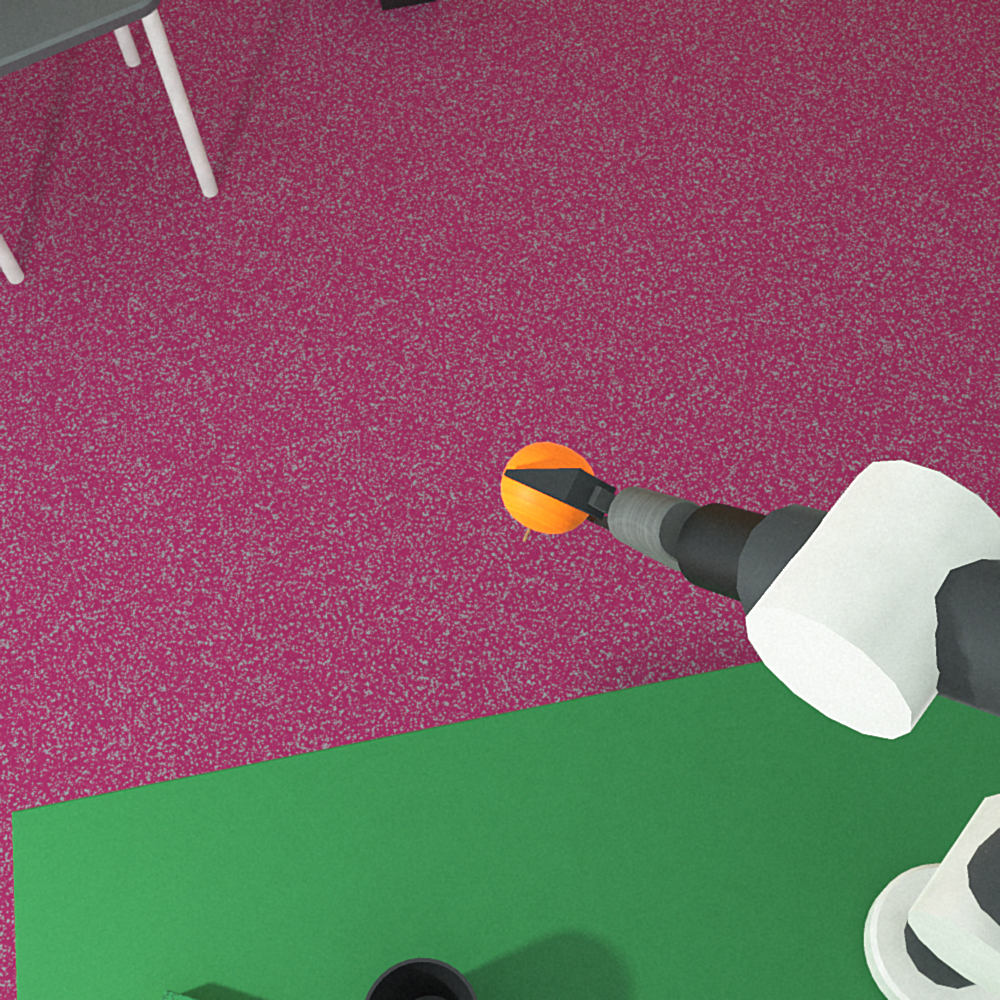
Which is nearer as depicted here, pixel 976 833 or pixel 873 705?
pixel 873 705

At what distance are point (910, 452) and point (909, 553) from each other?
165.4 cm

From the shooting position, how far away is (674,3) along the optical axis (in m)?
2.722

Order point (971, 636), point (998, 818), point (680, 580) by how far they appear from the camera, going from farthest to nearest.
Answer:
point (680, 580) > point (998, 818) > point (971, 636)

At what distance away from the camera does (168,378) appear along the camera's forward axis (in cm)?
236.4

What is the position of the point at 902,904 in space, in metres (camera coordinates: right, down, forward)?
(0.321, 0.323, 1.106)

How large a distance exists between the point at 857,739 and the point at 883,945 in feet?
0.600

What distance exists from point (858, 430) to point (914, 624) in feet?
5.487

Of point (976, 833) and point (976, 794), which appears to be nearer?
point (976, 833)

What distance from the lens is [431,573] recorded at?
2.171 meters

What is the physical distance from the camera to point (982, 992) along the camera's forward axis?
1.073 m

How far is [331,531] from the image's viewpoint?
221.3 cm

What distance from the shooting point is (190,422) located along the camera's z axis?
91.36 inches

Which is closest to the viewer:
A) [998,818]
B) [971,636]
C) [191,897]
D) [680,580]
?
[971,636]

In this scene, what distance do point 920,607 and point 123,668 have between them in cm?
167.9

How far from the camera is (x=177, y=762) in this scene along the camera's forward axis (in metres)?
2.046

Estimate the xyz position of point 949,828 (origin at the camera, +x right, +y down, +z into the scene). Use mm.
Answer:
(378, 276, 1167)

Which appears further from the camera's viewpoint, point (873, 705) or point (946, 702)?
point (946, 702)

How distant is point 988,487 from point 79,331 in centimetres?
154.7

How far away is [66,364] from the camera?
7.830ft

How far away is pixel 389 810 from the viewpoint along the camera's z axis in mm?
1196

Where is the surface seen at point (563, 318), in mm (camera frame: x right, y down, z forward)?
(109, -312, 2385)

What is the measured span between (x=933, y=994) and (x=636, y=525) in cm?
52.0
